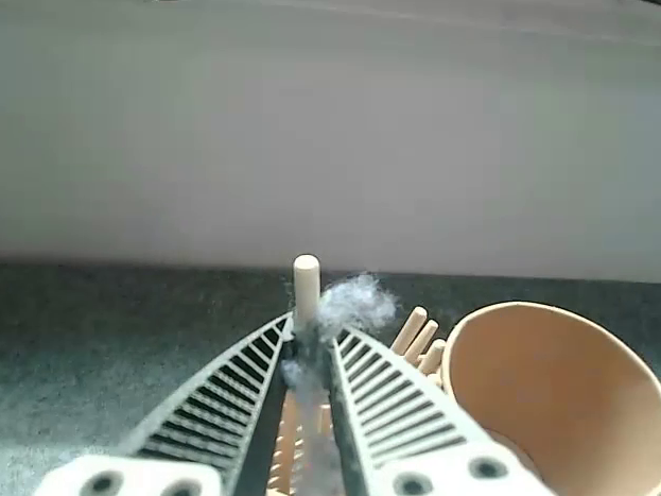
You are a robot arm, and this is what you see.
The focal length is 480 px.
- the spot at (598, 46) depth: 321 mm
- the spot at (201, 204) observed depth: 409 mm
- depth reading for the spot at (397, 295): 448 mm
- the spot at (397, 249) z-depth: 450 mm
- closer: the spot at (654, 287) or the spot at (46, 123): the spot at (46, 123)
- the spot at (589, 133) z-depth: 370 mm
